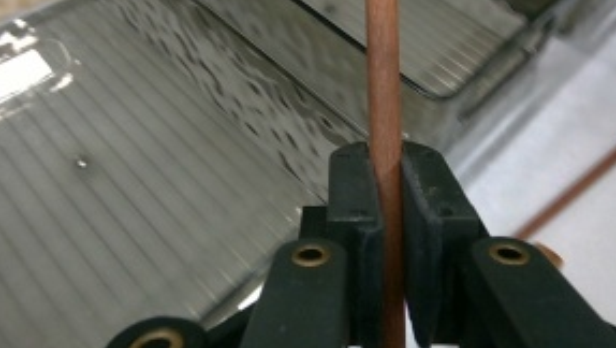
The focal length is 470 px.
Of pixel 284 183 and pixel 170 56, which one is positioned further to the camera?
pixel 170 56

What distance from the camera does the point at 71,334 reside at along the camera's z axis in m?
0.206

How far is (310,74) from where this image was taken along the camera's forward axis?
0.795 feet

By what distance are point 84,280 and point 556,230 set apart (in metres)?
0.233

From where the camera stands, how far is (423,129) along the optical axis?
207 mm

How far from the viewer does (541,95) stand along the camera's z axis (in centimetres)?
28.7

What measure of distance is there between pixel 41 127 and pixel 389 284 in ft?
0.787

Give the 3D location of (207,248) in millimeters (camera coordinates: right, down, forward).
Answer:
(-47, 35, 227)

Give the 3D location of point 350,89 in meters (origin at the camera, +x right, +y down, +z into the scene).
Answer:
(0.021, -0.041, 0.222)

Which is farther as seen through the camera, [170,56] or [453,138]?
[170,56]

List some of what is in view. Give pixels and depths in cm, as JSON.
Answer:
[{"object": "chopstick", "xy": [383, 29], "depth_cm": 9.2}]

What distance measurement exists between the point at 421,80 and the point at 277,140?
0.364 ft

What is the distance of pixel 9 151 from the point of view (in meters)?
0.254

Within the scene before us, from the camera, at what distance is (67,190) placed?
24.2cm

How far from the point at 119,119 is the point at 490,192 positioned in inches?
8.25

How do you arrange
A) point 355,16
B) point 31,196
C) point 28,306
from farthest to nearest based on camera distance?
point 355,16
point 31,196
point 28,306

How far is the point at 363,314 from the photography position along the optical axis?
3.09 inches

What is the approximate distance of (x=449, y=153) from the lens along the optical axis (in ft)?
0.860
